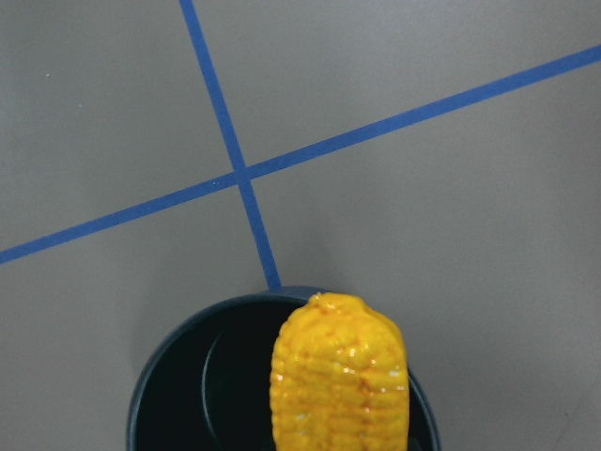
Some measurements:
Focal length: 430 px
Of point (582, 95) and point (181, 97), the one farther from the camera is point (181, 97).
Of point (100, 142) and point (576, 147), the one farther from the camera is point (100, 142).
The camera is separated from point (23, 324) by 36.1 cm.
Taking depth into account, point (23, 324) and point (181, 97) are 23.1 cm apart.
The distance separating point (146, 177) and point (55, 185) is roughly 8.1 cm.
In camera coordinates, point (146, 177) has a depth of 34.2 cm.
